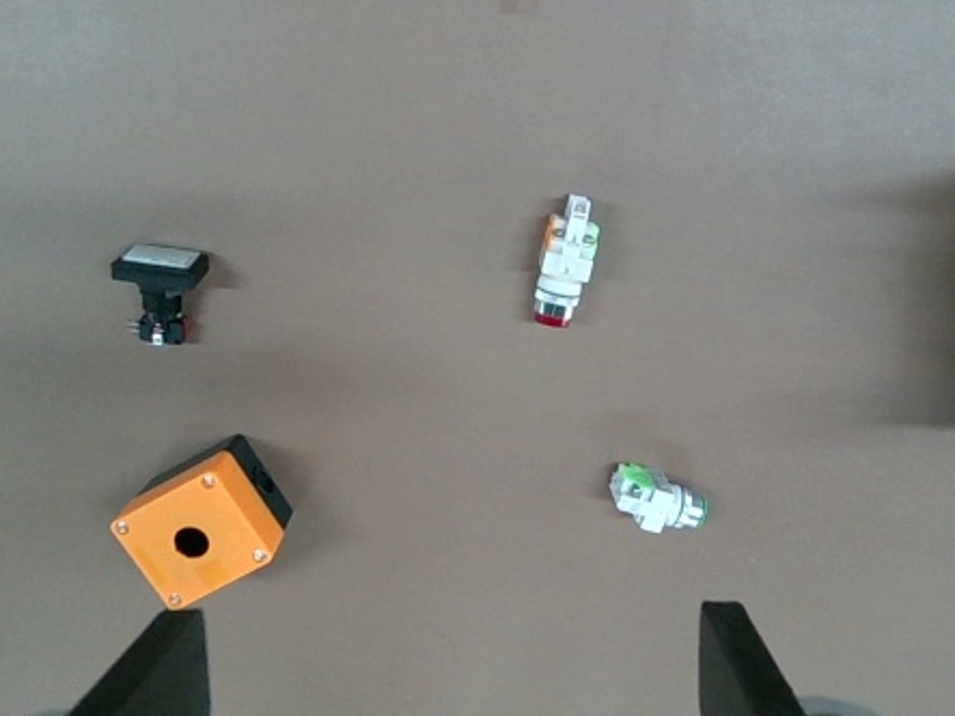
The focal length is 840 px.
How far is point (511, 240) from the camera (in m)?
0.54
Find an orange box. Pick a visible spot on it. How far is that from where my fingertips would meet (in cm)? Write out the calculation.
Where the fingertips would meet: pixel (458, 625), depth ~ 16.4 cm
Orange box: pixel (205, 525), depth ~ 51.5 cm
Ahead = object depth - fingertip depth = 51.5 - 16.4 = 35.1 cm
Right of the fingertips ~ -17.9 cm
Down from the fingertips ~ 7.1 cm
Distance = sqrt(ahead**2 + right**2 + down**2) = sqrt(35.1**2 + (-17.9)**2 + 7.1**2) = 40.0 cm
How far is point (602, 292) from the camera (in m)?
0.55
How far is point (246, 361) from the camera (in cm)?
55.9
